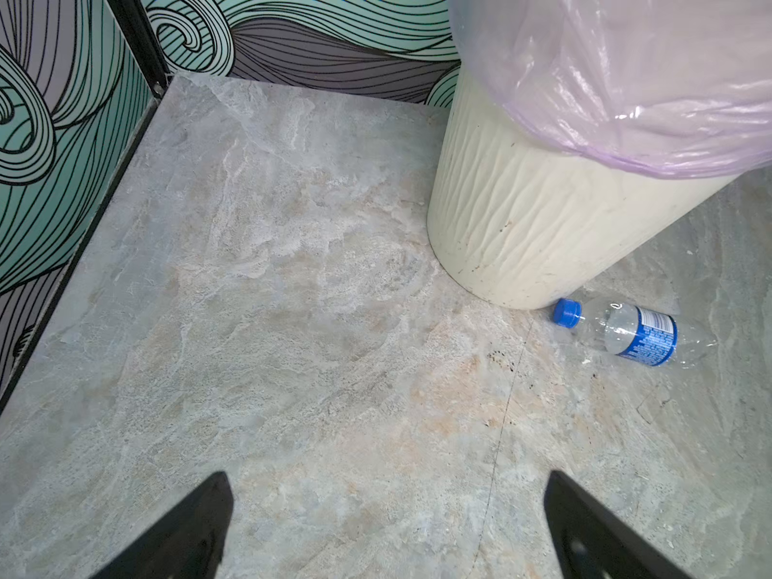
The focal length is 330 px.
the blue-labelled bottle width, estimated ... 53 mm.
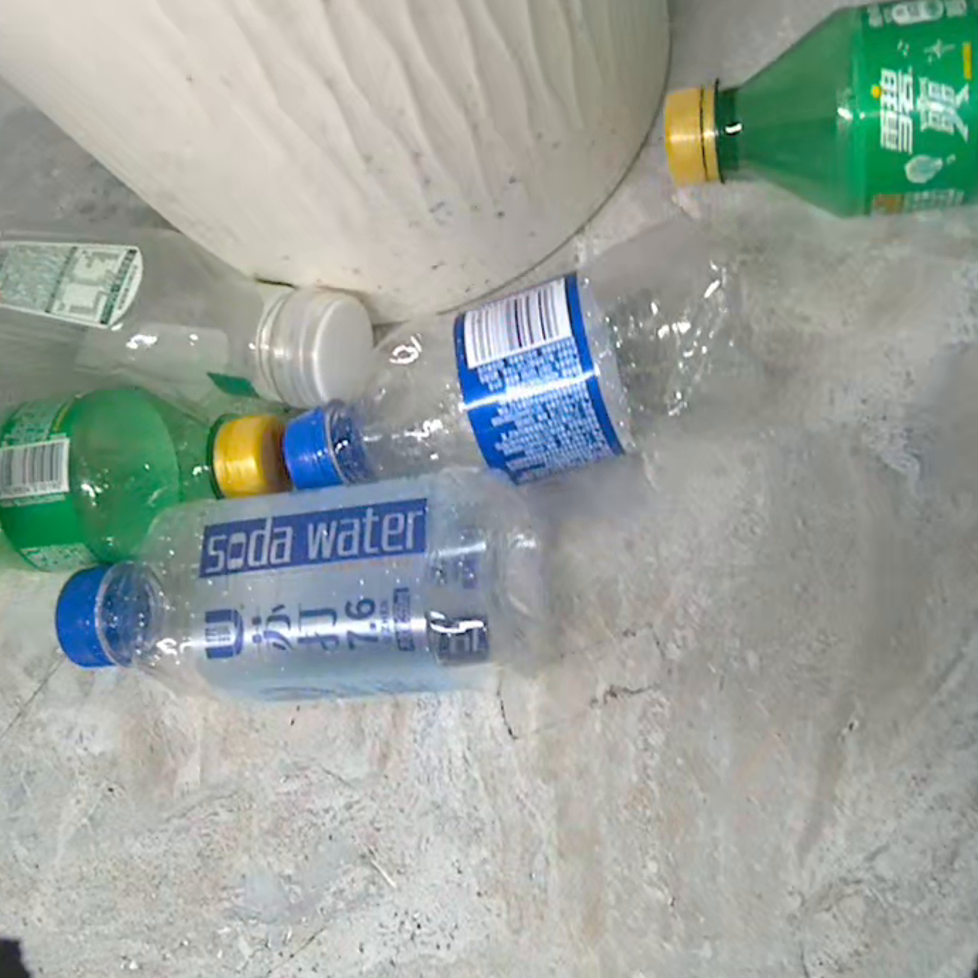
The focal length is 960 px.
the blue-capped bottle located at (528, 383) width, estimated ... 53 mm.
